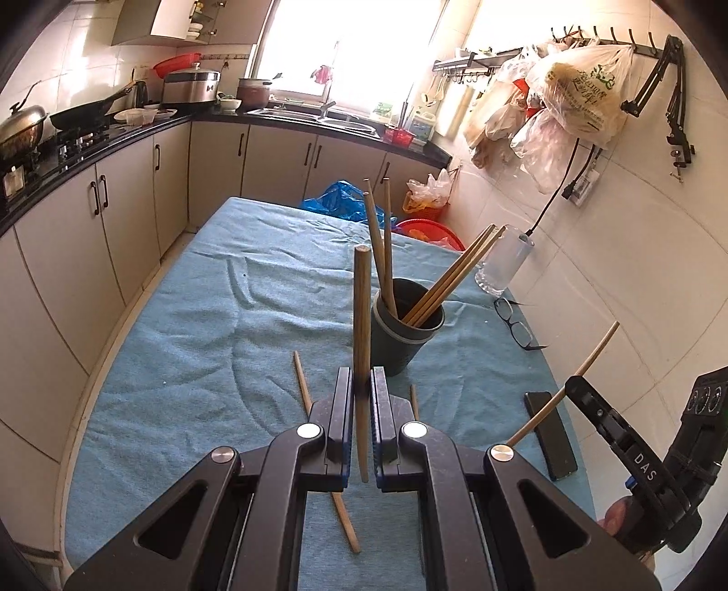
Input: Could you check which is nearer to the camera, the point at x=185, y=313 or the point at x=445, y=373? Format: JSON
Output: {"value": "point at x=185, y=313"}
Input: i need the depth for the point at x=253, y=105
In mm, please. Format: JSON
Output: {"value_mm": 1317}
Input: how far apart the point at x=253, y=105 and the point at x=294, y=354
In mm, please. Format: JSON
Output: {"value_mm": 1725}
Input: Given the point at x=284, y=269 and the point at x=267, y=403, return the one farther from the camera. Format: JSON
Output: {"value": "point at x=284, y=269"}
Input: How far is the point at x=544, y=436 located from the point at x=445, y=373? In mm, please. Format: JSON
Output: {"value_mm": 202}
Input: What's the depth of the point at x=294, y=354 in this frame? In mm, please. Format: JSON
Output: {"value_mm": 328}
